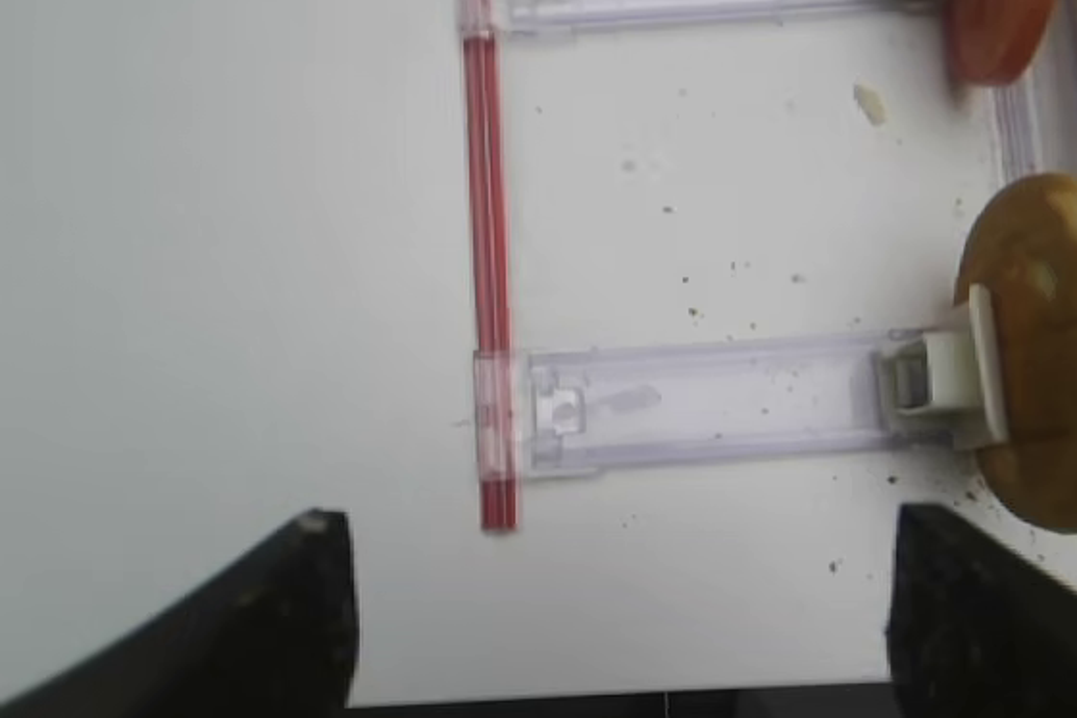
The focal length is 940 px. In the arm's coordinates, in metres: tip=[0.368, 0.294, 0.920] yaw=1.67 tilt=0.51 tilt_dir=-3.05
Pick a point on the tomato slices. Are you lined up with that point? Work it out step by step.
Tomato slices: pixel (999, 6)
Spot straight below the gripper: (613, 524)
Error right in the picture ≈ 0.104 m
Error up in the picture ≈ 0.139 m
Picture right, in the arm's axes = (cos(yaw), sin(yaw)) = (cos(1.67), sin(1.67)) = (-0.099, 0.995)
Picture up, in the arm's axes = (-sin(yaw), cos(yaw)) = (-0.995, -0.099)
Move = error right × picture right + error up × picture up = 0.104 × (-0.099, 0.995) + 0.139 × (-0.995, -0.099) = (-0.149, 0.090) m
New position = tip + move = (0.368, 0.294) + (-0.149, 0.090) = (0.219, 0.384) m
Length of the move = √((-0.149)² + 0.090²) = 0.174 m
Lined up (within 0.02 m)? 0.174 ≥ 0.02, so no
